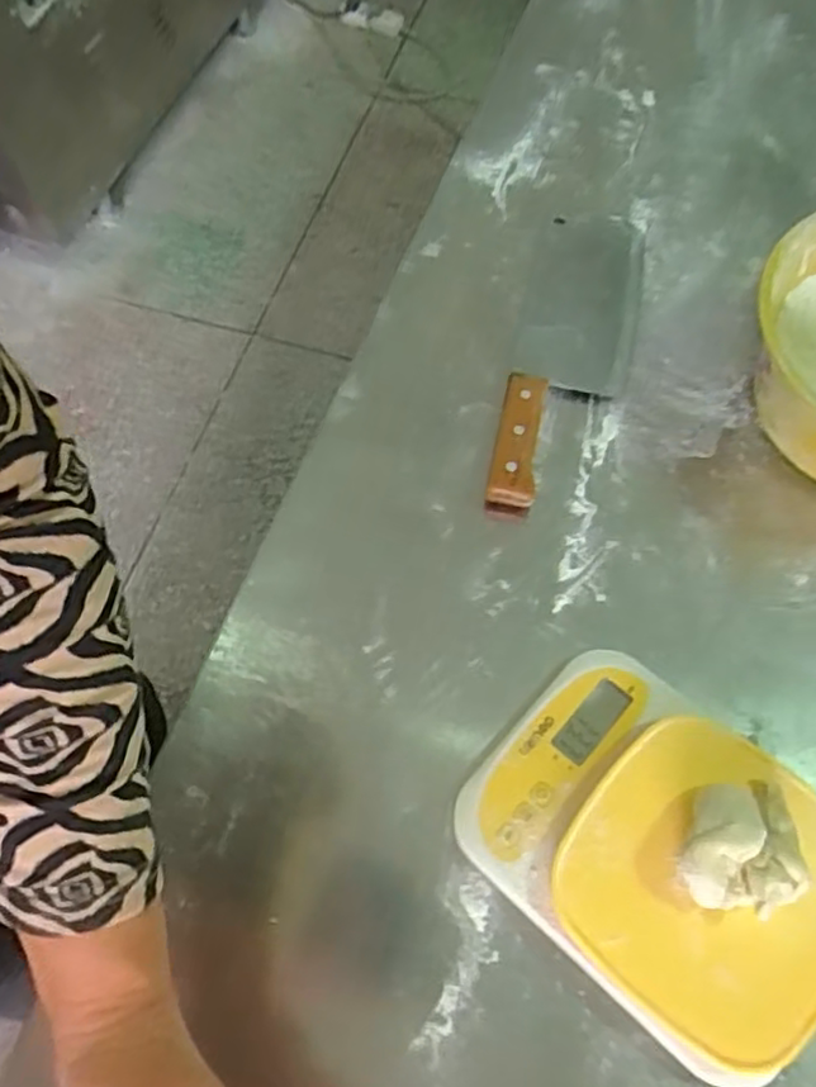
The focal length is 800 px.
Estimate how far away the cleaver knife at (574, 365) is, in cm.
58.4
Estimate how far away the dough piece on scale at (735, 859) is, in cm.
40.3
